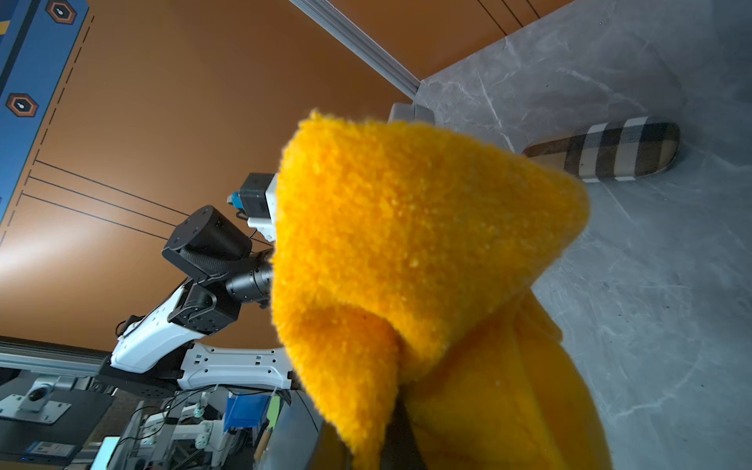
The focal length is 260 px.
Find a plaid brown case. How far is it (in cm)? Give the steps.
Position in the image: (622, 150)
Opposite edges: (598, 124), (607, 180)
Apparent size = sqrt((607 - 598)**2 + (180 - 124)**2) = 57 px
Real size ~ 6.3 cm
Depth = focal length * real size / apparent size = 260 * 6.3 / 57 = 28.7 cm
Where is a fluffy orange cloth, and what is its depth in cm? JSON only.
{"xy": [424, 224], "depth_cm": 5.7}
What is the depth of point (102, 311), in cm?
65.6
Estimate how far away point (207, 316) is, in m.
0.344
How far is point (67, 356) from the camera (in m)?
0.627
